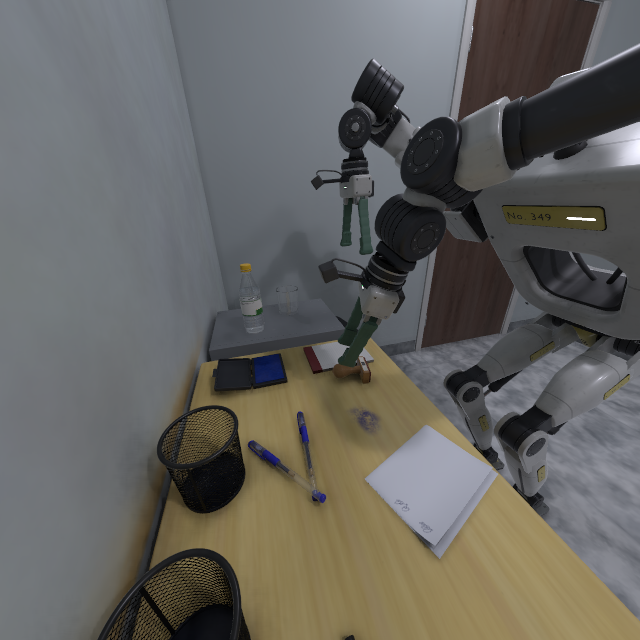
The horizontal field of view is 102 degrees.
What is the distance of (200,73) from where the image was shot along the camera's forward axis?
1049 millimetres

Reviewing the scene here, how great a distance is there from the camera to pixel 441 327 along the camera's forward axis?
6.526ft

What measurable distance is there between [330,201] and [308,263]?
0.355 meters

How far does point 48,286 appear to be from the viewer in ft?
0.697

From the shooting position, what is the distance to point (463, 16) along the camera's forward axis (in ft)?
3.972

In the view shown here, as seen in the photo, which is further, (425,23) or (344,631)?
(425,23)

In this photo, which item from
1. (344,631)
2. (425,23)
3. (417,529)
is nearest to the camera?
(344,631)

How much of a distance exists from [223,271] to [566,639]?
4.863ft

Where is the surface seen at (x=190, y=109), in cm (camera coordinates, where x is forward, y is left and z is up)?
(108.5, 55.2, 89.8)

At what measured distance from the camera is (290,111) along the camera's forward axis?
118.0cm

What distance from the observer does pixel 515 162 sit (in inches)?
10.16

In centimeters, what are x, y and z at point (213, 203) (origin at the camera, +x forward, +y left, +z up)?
(124.6, 52.1, 57.0)

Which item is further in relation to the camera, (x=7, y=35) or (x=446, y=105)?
(x=446, y=105)

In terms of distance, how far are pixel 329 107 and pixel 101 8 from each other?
3.454ft

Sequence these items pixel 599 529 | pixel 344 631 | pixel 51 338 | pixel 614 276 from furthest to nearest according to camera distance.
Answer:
1. pixel 599 529
2. pixel 614 276
3. pixel 344 631
4. pixel 51 338

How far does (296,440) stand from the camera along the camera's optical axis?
1.353 feet

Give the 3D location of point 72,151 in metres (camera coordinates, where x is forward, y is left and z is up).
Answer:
(0.270, 0.263, 0.179)

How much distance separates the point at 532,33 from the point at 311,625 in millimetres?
2355

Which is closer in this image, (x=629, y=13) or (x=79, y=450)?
(x=79, y=450)

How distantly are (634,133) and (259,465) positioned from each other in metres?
0.842

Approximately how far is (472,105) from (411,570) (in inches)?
77.15

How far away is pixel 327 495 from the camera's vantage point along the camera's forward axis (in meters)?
0.334

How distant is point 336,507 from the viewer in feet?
1.053
